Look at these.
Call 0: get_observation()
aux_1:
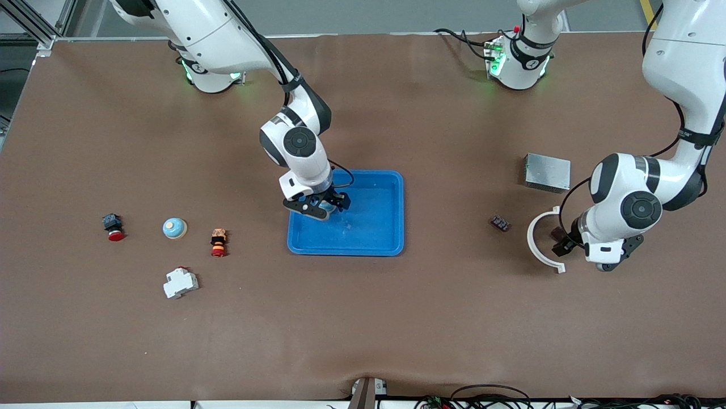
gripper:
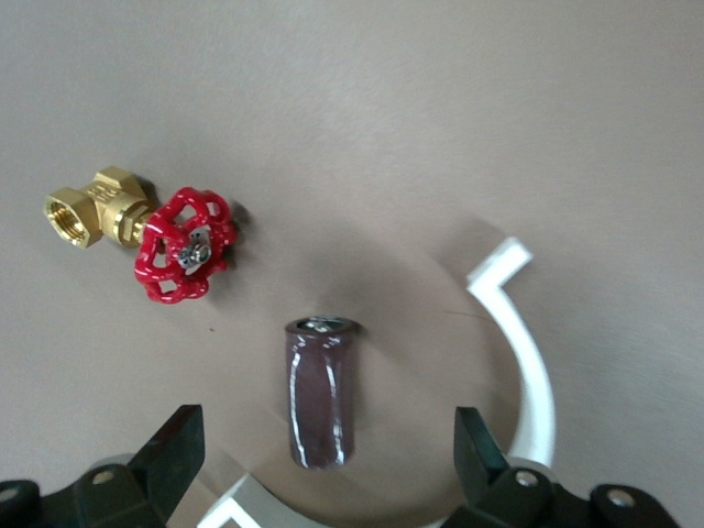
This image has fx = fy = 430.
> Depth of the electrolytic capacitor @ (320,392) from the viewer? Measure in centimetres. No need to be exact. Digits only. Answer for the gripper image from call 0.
18
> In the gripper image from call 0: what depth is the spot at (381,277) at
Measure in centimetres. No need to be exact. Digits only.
19
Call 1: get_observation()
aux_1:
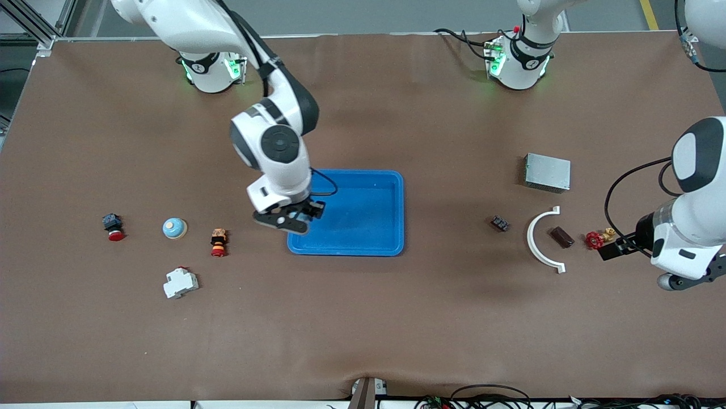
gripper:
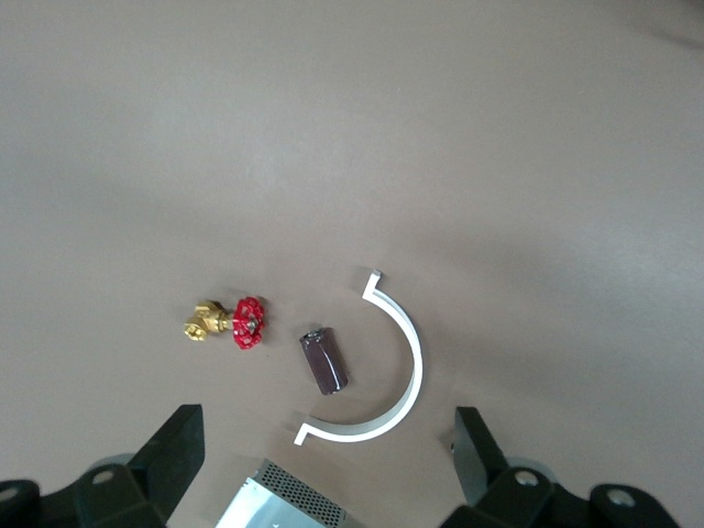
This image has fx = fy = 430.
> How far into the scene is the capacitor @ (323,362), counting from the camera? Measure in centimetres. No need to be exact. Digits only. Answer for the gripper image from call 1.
42
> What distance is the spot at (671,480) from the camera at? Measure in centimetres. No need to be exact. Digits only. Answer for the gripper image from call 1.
43
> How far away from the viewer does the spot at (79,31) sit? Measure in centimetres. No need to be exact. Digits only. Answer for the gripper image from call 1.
42
